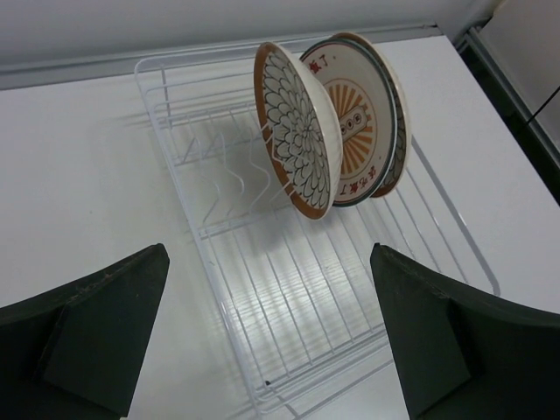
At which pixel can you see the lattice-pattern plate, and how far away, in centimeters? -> (297, 131), 43 cm
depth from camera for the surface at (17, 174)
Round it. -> I'd say 41 cm.
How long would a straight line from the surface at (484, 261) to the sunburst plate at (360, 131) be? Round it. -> My estimate is 32 cm.
